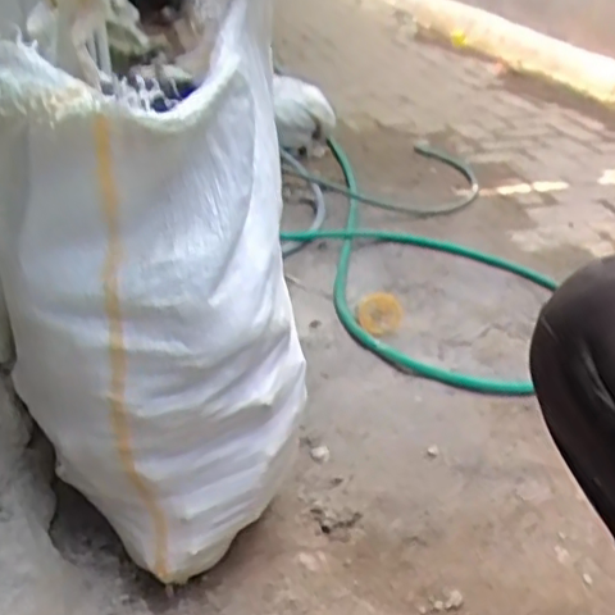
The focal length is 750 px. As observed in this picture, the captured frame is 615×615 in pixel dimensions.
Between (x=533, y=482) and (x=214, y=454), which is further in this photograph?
(x=533, y=482)

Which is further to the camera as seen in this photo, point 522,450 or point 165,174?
point 522,450

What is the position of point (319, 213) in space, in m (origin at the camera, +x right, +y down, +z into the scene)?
(0.026, -0.197, 1.575)

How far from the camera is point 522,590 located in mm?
793

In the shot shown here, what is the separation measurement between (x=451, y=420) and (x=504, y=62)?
159.7cm

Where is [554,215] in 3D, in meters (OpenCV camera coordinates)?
(0.500, -0.186, 1.518)

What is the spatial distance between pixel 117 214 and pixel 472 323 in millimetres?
777

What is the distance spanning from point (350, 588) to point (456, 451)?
0.862 feet

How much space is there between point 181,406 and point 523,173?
1.261 m

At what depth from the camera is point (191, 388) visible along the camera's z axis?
0.631 metres

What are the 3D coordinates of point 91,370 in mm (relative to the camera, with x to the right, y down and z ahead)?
(-180, 53, 628)

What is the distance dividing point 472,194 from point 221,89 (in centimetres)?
114.4

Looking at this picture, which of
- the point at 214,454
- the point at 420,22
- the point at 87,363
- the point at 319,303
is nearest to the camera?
the point at 87,363

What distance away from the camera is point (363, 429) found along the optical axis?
1006 mm

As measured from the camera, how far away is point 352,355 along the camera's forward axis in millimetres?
1183

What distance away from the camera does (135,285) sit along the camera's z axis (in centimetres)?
58.8

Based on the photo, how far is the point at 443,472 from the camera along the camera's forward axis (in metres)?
0.941

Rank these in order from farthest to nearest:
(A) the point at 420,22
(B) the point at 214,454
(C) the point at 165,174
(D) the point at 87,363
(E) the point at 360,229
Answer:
(A) the point at 420,22 > (E) the point at 360,229 > (B) the point at 214,454 > (D) the point at 87,363 > (C) the point at 165,174

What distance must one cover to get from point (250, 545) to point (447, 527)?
0.765ft

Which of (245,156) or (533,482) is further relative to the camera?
(533,482)

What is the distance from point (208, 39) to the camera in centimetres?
58.0

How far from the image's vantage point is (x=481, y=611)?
2.513 feet

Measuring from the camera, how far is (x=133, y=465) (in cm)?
66.0
